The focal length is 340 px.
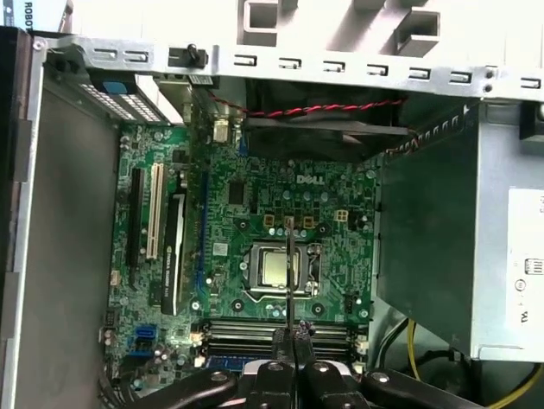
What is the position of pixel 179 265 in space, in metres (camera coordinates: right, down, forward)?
(-0.067, 0.044, 0.248)

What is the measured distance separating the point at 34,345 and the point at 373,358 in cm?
27.9

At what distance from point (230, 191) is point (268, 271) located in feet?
0.271

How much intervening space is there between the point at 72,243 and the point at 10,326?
10.0 cm

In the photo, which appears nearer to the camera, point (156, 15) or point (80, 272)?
point (80, 272)

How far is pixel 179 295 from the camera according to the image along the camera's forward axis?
0.246 meters

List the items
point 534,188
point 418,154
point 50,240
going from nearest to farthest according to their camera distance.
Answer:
point 534,188, point 50,240, point 418,154

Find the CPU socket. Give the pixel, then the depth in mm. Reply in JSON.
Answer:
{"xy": [272, 268], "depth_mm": 315}

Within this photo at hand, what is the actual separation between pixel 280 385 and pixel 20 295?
0.146 metres

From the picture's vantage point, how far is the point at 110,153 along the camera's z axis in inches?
12.10

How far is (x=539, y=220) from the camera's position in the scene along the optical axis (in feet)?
0.613

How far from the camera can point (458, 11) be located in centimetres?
35.5

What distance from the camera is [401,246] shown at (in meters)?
0.283

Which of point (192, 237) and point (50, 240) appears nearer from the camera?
point (50, 240)

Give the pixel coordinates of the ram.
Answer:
(288, 256)

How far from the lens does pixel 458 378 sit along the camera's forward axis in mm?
332

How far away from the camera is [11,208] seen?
16.4cm

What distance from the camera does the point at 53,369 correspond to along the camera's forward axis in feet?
0.777

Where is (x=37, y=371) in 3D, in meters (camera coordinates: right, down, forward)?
(-0.155, 0.110, 0.221)
